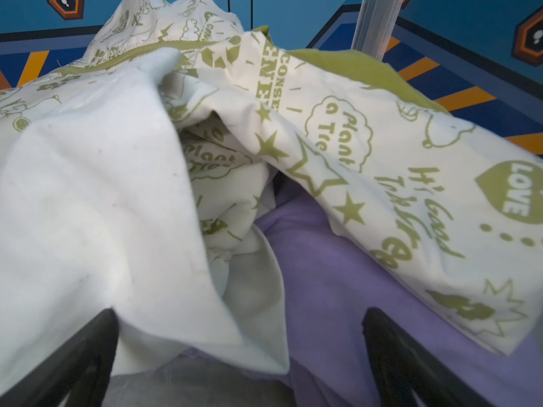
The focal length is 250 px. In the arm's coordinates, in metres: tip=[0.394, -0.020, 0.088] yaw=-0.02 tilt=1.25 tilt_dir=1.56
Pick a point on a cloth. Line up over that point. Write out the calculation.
Cloth: pixel (72, 150)
Spot straight below the gripper: (241, 366)
Gap right in the picture ≈ -0.052 m
Gap up in the picture ≈ 0.034 m
Picture right, in the arm's axes = (cos(yaw), sin(yaw)) = (cos(-0.02), sin(-0.02)) = (1.000, -0.020)
Picture up, in the arm's axes = (-sin(yaw), cos(yaw)) = (0.020, 1.000)
Move = gap right × picture right + gap up × picture up = -0.052 × (1.000, -0.020) + 0.034 × (0.020, 1.000) = (-0.051, 0.035) m
New position = tip + move = (0.394, -0.020) + (-0.051, 0.035) = (0.343, 0.015) m
Distance to move = √((-0.051)² + 0.035²) = 0.062 m
Lined up to begin with (within 0.02 m)? 0.062 ≥ 0.02, so no
